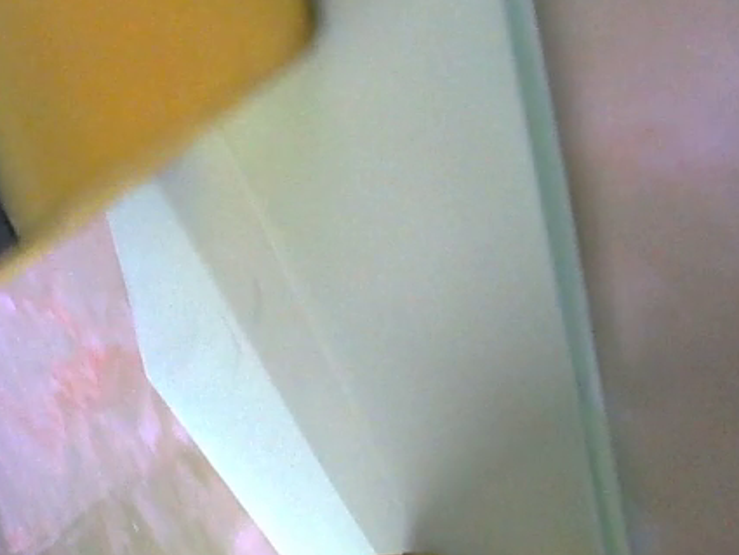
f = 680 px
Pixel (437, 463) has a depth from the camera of 3.3 in.
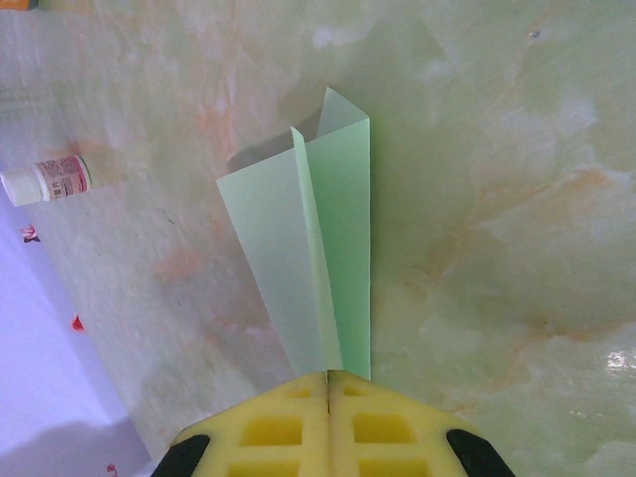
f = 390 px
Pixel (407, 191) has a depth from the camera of 4.2 in.
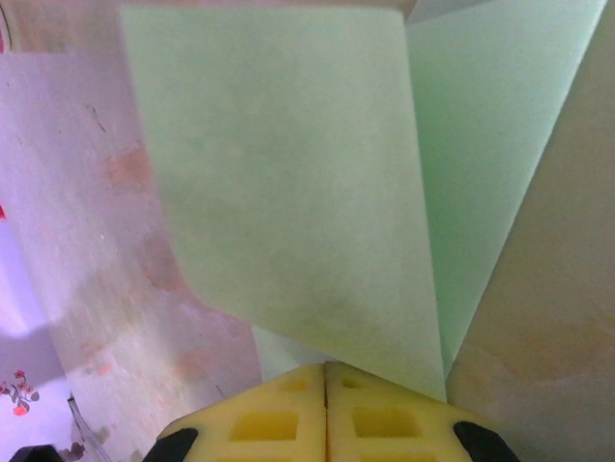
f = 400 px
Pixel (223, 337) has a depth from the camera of 5.3 in.
